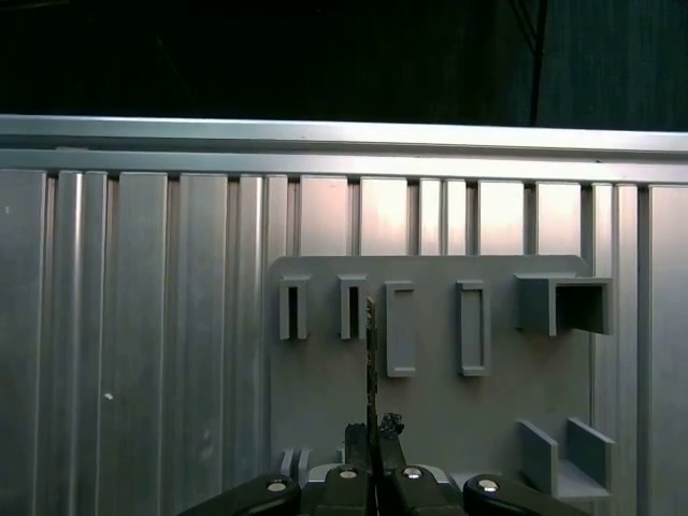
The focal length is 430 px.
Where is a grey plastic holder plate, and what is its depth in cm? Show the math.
Position in the image: (462, 373)
Opposite edges: (270, 367), (588, 365)
Span in pixels = √((588 - 270)² + (367 - 365)²) = 318 px
Physical span ≈ 20.8 cm
Distance = focal length × physical span / span in pixels = 430 × 20.8 / 318 = 28.1 cm
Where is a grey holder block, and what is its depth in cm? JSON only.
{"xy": [582, 295], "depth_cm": 26.0}
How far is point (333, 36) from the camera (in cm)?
111.3
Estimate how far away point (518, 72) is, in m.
1.126
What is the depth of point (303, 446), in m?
0.271
